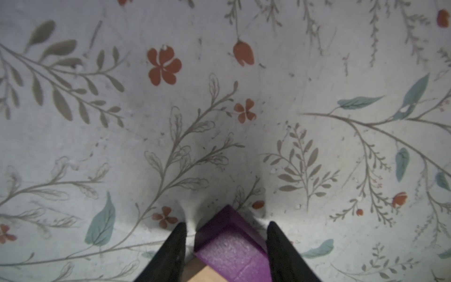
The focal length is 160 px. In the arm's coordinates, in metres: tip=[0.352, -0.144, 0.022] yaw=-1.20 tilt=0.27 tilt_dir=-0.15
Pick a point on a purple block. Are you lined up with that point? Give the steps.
Purple block: pixel (232, 246)
Going straight down, the gripper lands at: (225, 229)
Gap right in the picture ≈ 0.002 m
Gap up in the picture ≈ -0.002 m
Picture right, in the arm's axes = (cos(yaw), sin(yaw)) = (cos(-1.20), sin(-1.20)) = (0.362, -0.932)
Picture up, in the arm's axes = (-sin(yaw), cos(yaw)) = (0.932, 0.362)
Move = gap right × picture right + gap up × picture up = 0.002 × (0.362, -0.932) + (-0.002) × (0.932, 0.362) = (-0.001, -0.003) m
New position = tip + move = (0.352, -0.144) + (-0.001, -0.003) = (0.351, -0.147) m
Distance to move = √((-0.001)² + (-0.003)²) = 0.003 m
Lined up (within 0.02 m)? 0.003 < 0.02, so yes
